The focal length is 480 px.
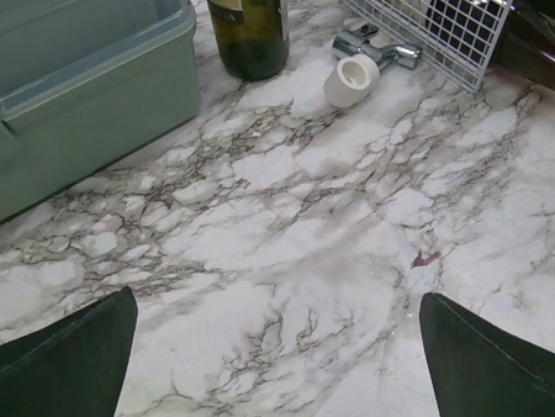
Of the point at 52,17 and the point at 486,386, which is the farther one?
the point at 52,17

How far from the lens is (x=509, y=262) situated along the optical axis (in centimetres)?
38.3

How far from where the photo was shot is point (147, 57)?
38.9 centimetres

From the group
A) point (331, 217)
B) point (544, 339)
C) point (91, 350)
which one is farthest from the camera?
point (331, 217)

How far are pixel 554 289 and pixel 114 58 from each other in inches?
15.12

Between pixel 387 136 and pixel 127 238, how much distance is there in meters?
0.256

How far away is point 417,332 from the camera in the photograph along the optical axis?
35.9 centimetres

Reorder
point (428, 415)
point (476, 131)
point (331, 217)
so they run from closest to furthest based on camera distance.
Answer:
point (428, 415) → point (331, 217) → point (476, 131)

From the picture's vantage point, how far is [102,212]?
44.0cm

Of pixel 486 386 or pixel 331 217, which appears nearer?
pixel 486 386

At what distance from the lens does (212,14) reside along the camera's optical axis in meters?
0.463

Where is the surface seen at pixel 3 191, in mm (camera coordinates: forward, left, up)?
(409, 227, 13)

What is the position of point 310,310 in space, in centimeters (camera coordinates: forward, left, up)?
(37.5, -2.6, -8.0)

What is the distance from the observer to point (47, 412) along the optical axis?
0.320 feet

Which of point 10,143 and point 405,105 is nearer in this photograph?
point 10,143

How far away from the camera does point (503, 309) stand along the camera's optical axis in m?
0.363

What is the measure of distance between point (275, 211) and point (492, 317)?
0.648 feet

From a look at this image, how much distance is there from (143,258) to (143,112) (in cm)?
12.9

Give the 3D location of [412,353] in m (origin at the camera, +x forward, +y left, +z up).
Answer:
(0.351, -0.101, -0.108)

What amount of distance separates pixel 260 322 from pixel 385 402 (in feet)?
0.362

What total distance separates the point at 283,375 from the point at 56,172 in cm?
26.2

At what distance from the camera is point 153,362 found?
363 mm

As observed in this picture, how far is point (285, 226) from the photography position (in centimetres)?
41.7
